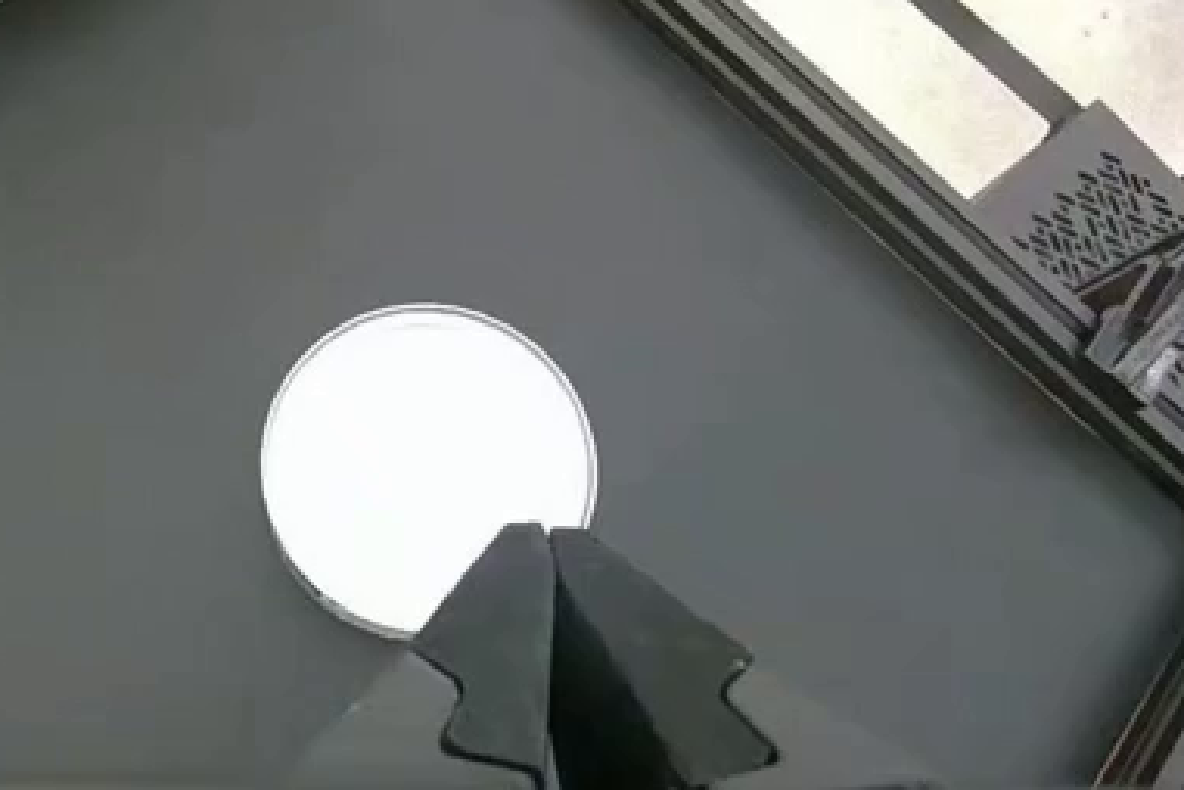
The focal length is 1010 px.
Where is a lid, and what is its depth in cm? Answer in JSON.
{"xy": [430, 449], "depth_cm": 25.5}
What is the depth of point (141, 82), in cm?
31.1
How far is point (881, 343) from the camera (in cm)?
32.6
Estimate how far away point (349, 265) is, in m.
0.303
